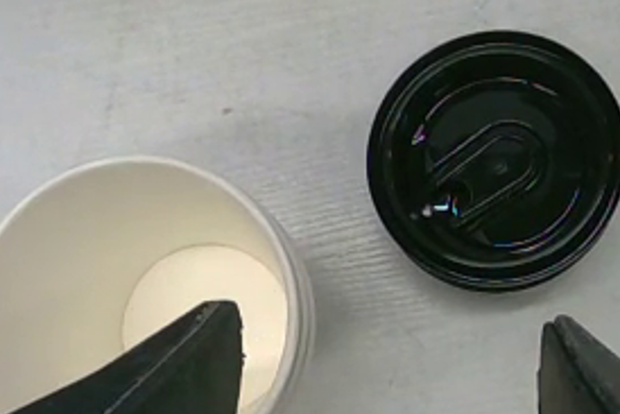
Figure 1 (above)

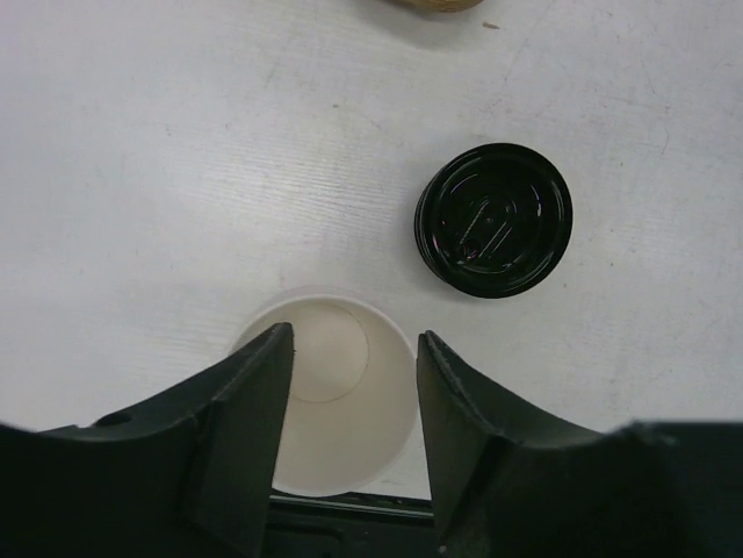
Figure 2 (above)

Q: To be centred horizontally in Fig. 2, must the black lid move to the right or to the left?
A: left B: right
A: A
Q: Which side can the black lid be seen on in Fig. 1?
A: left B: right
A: B
